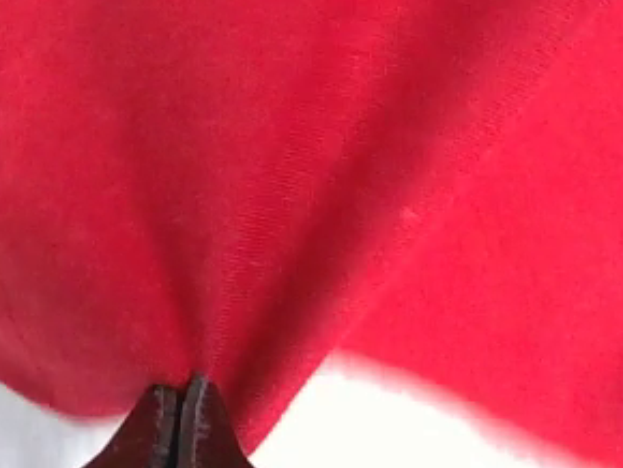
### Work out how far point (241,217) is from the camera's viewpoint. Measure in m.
0.177

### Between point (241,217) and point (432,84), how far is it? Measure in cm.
5.0

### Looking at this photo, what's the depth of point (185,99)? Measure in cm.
16.8

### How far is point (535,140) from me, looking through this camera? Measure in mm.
212

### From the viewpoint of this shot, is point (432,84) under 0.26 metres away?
yep

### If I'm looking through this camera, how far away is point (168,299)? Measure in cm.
17.6

